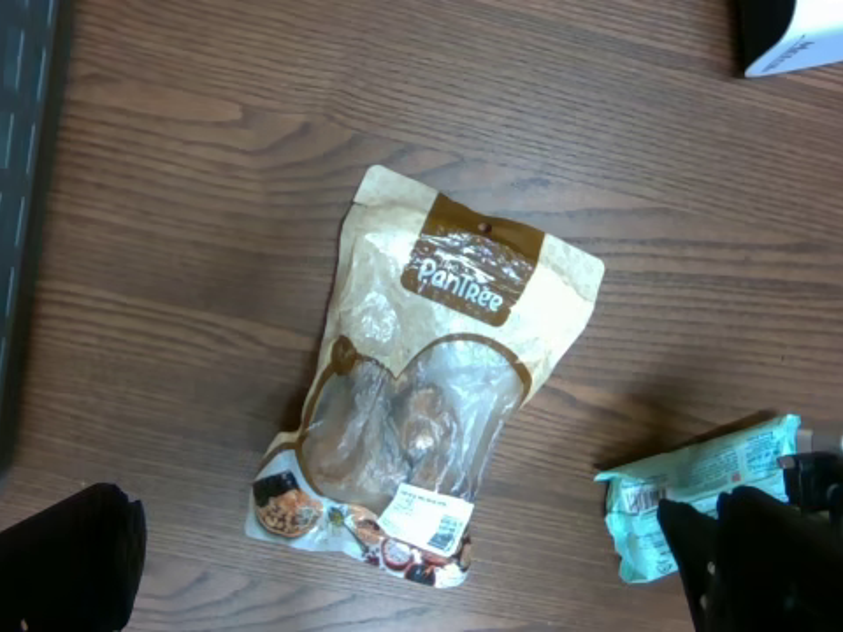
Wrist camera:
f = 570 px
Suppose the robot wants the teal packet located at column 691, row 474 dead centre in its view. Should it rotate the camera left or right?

Right.

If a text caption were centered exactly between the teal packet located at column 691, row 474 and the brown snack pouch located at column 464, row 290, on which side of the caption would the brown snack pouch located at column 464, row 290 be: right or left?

Left.

